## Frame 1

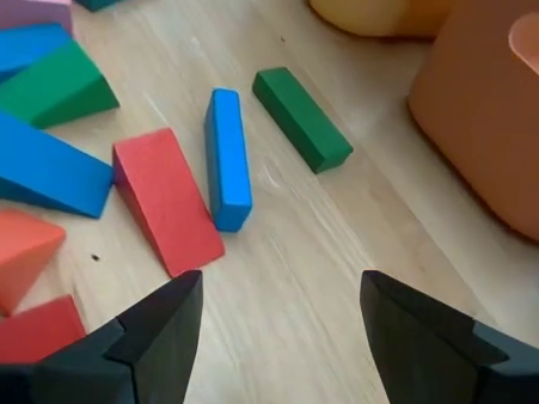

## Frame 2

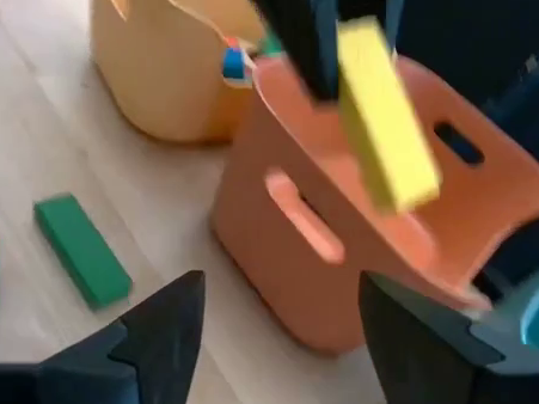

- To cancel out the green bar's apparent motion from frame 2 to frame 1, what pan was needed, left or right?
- Right
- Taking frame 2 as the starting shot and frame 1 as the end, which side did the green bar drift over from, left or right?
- Left
